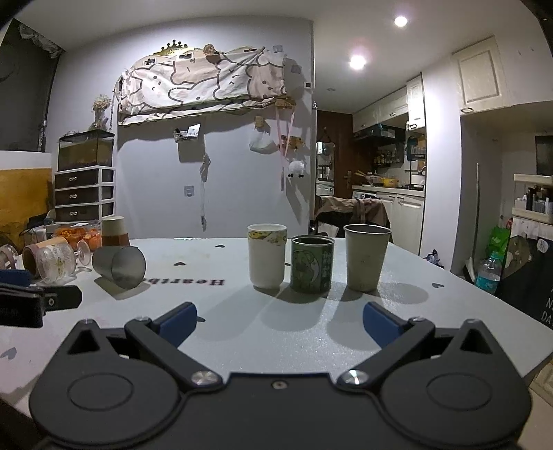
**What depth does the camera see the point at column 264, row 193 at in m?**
about 1.36 metres

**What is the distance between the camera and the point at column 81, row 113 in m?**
about 1.09 metres

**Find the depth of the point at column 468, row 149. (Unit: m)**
about 1.36 metres

